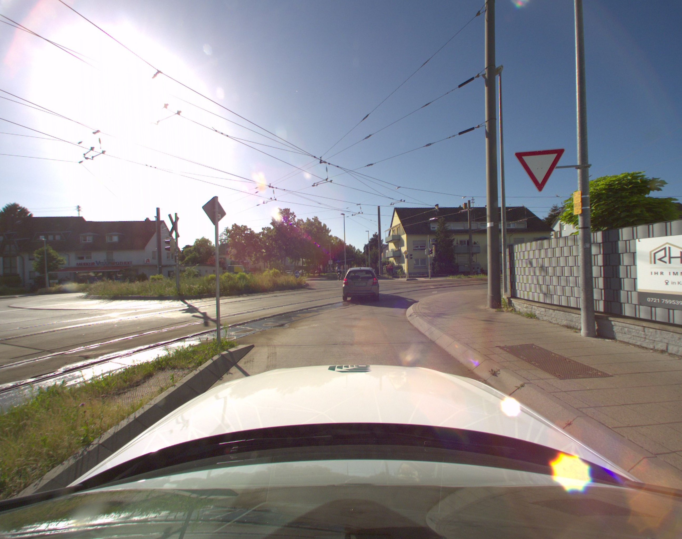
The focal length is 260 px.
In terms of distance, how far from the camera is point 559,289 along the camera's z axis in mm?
5349

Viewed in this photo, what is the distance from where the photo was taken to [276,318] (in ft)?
26.1

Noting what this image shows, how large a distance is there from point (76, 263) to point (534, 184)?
5621cm

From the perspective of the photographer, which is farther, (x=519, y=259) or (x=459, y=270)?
(x=459, y=270)

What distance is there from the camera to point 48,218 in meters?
43.7

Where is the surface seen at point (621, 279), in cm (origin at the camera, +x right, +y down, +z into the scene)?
(451, 18, 418)

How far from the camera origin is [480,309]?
730 centimetres

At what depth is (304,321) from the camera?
24.3 ft

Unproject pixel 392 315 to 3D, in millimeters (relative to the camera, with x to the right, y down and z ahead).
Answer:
(1497, 1501, 8126)

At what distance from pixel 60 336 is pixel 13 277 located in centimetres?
4892

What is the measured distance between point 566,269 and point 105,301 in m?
18.3

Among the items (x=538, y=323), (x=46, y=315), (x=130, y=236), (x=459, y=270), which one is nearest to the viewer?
(x=538, y=323)

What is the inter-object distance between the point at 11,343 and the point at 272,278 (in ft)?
43.4

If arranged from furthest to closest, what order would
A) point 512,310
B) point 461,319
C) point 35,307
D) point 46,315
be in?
point 35,307 > point 46,315 > point 512,310 > point 461,319

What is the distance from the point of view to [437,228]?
36633mm

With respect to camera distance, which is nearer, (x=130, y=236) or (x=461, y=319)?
(x=461, y=319)

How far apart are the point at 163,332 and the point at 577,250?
918cm

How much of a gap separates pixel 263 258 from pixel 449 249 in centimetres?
4618

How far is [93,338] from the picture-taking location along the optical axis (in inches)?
240

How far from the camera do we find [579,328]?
4.70 m

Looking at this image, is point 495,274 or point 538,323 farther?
point 495,274

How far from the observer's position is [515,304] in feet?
21.9

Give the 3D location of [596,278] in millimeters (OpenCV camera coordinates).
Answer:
(4498, 185, 4583)
